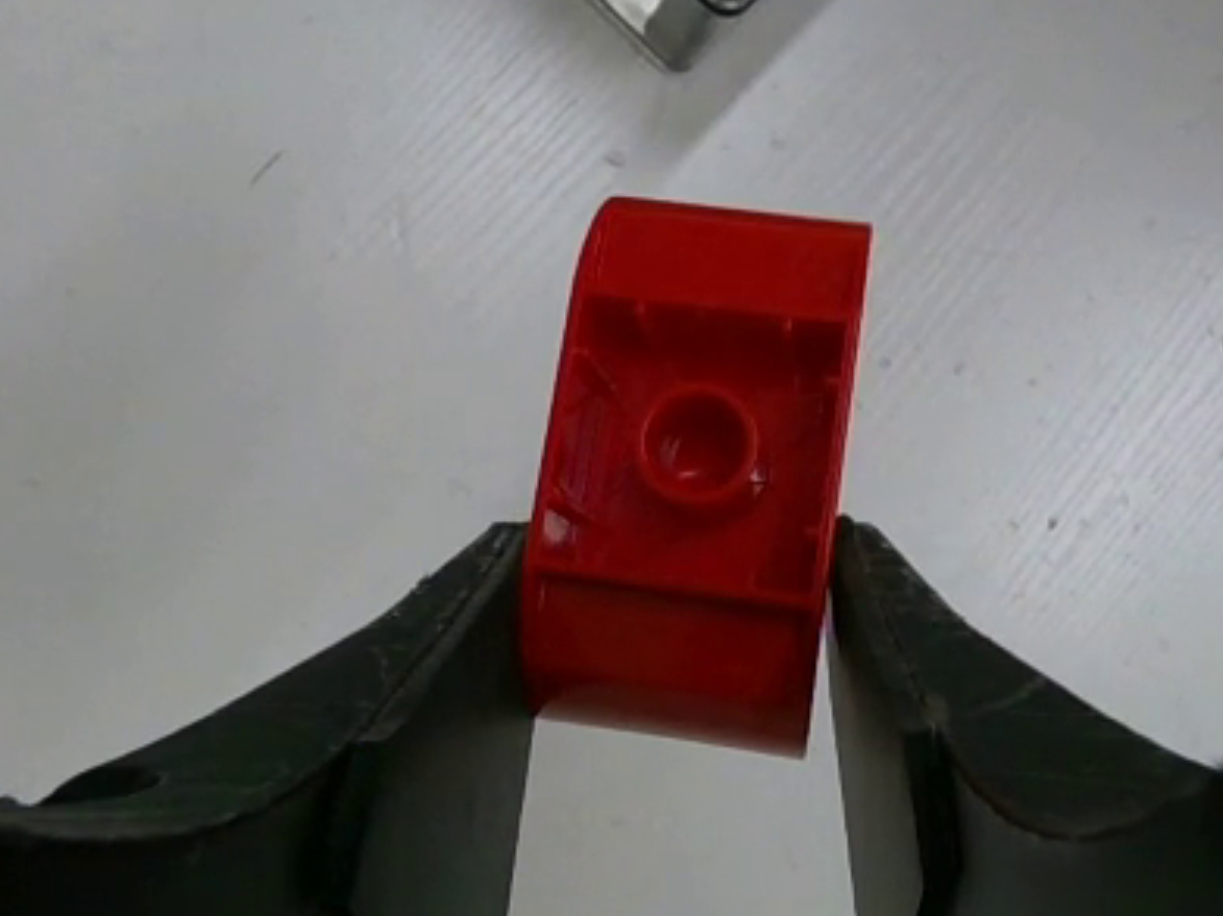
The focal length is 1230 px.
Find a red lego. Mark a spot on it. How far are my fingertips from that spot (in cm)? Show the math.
Where the fingertips would meet: at (677, 548), depth ≈ 14.9 cm
Red lego: at (705, 373), depth ≈ 13.6 cm
Forward = object depth − fingertip depth = 13.6 − 14.9 = -1.3 cm
Right of the fingertips ≈ 0.4 cm
Down from the fingertips ≈ -2.1 cm
Distance = √(forward² + right² + down²) = √((-1.3)² + 0.4² + (-2.1)²) = 2.5 cm
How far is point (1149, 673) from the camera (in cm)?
33.0
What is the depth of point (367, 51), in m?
0.290
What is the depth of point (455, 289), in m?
0.295
